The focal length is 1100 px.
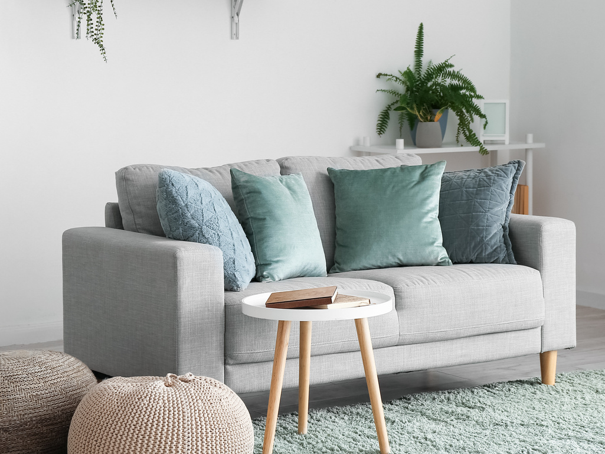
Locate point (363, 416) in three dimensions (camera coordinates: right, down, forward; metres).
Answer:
(0.19, 0.59, 3.40)

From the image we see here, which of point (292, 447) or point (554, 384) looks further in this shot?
point (554, 384)

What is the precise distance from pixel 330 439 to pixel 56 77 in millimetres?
2321

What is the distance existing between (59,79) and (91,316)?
1529mm

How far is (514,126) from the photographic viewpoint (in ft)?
19.8

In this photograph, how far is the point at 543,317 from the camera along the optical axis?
149 inches

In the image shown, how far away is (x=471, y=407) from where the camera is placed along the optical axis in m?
3.52

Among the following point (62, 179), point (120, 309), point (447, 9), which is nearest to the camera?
point (120, 309)

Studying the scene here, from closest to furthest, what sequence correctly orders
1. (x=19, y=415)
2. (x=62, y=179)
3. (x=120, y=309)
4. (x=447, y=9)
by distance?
(x=19, y=415) → (x=120, y=309) → (x=62, y=179) → (x=447, y=9)

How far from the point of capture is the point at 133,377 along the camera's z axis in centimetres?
300

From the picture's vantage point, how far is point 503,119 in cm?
563

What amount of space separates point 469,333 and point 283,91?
6.73 feet

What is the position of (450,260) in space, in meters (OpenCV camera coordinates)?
(0.53, 0.12, 3.89)

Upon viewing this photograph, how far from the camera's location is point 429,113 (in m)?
5.47

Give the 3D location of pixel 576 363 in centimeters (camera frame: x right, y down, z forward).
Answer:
(107, 53, 426)

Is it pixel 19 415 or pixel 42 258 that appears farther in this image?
pixel 42 258

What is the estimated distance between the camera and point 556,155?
5805 millimetres

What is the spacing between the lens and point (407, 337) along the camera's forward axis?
11.4 ft

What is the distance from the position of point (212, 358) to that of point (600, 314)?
2757 millimetres

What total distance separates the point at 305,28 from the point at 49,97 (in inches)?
51.1

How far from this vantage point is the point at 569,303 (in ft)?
12.7

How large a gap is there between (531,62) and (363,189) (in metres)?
2.36
